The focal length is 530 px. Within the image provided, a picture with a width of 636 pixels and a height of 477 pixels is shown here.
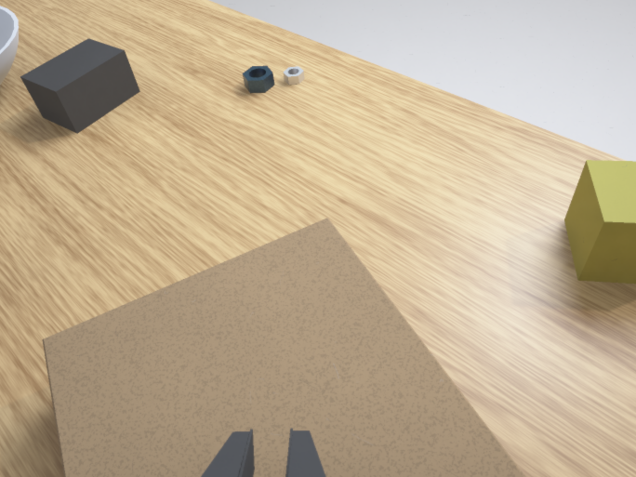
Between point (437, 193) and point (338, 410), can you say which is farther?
point (437, 193)

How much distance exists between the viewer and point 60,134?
14.18 inches

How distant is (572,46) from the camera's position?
1.576m

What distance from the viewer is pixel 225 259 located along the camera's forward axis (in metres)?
0.270

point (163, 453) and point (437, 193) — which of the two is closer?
point (163, 453)

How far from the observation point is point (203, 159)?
12.90 inches

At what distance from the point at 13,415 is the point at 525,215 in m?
0.256

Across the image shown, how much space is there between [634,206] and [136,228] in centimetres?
24.3

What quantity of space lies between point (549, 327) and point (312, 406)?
0.115 m

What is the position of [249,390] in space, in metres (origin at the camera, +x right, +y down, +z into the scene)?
(-0.023, 0.052, 0.180)

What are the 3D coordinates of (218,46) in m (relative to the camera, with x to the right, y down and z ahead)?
(-0.081, -0.156, 0.426)

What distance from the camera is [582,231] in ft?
0.786

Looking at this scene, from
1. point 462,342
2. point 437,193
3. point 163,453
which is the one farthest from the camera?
point 437,193

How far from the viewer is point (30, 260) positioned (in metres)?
0.281

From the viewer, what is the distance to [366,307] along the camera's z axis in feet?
0.654

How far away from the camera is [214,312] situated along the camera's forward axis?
204 mm

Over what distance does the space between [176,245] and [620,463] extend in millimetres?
219
